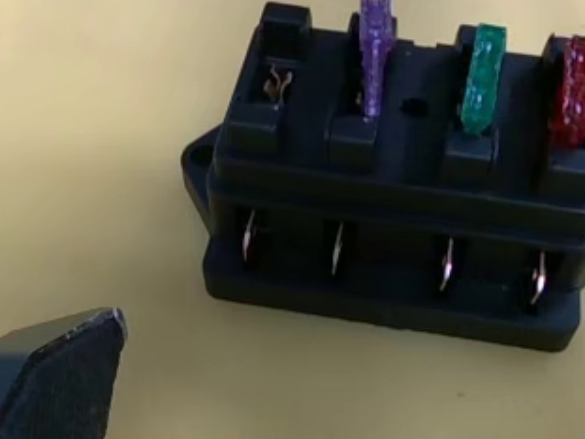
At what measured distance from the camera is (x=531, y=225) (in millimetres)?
111

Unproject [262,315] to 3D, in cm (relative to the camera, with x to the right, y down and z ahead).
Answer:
(-0.5, 1.7, 12.8)

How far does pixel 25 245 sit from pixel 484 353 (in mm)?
85

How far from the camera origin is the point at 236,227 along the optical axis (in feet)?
0.403

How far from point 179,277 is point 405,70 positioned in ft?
0.174

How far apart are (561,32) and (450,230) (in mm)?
73

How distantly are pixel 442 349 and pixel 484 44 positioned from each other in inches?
1.97

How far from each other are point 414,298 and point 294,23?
48 millimetres

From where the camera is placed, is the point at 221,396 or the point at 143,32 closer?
the point at 221,396

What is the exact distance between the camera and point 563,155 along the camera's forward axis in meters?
0.108

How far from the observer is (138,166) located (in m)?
0.146

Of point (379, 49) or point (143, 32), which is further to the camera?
point (143, 32)

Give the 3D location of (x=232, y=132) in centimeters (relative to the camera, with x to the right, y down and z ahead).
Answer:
(-0.9, -1.3, 11.5)

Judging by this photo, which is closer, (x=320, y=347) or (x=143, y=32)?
(x=320, y=347)

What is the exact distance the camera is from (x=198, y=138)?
0.139m

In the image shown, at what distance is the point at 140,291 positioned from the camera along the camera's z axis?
0.430 ft

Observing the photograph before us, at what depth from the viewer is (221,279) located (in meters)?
0.123

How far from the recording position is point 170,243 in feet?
0.448

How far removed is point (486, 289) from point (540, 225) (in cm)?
1.5

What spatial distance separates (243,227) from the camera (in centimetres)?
12.3

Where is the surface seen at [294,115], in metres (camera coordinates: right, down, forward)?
(0.000, -0.016, 0.118)
